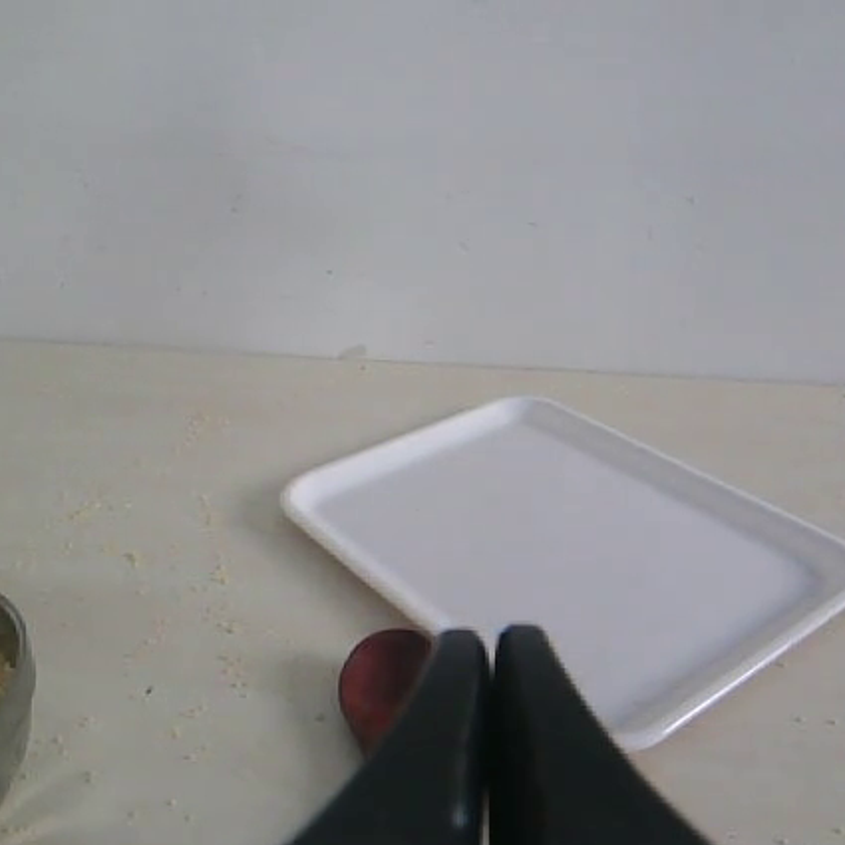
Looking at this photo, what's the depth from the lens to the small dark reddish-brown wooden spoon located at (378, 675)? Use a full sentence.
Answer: Seen from the camera, the small dark reddish-brown wooden spoon located at (378, 675) lies at a depth of 39.1 centimetres.
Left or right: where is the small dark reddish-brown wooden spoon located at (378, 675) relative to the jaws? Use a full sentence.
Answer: With the gripper as reference, the small dark reddish-brown wooden spoon located at (378, 675) sits to the left.
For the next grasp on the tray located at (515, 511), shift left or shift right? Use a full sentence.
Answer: The tray located at (515, 511) is positioned to the gripper's right.
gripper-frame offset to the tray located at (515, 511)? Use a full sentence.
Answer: The TCP reaches the tray located at (515, 511) after a tool-frame translation of 1.5 centimetres right, 15.1 centimetres down and 38.0 centimetres forward.
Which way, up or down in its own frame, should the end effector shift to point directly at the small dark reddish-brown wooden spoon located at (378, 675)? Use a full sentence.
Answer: In the gripper frame, the vertical direction toward the small dark reddish-brown wooden spoon located at (378, 675) is down.
